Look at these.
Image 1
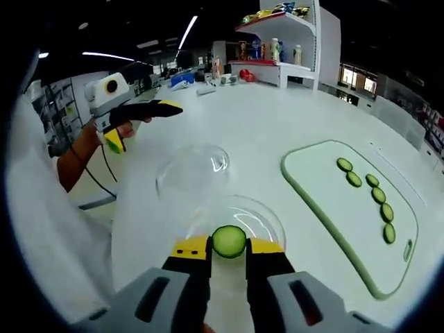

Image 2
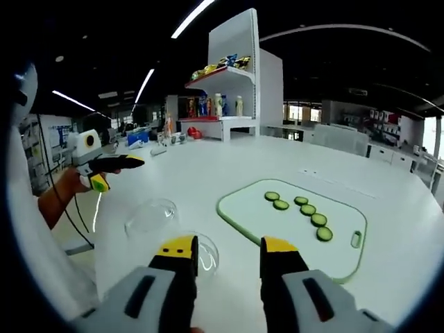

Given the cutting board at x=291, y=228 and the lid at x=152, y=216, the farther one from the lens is the lid.
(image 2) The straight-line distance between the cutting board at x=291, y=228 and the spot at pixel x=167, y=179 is 36.3 cm.
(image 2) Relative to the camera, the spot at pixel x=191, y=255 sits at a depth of 7.3 cm.
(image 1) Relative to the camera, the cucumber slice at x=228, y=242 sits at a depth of 11.2 cm.
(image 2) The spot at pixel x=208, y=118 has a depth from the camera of 101.5 cm.
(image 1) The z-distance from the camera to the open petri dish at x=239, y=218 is 15.2 cm.
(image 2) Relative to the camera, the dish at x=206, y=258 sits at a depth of 16.9 cm.
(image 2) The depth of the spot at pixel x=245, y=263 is 16.1 cm.
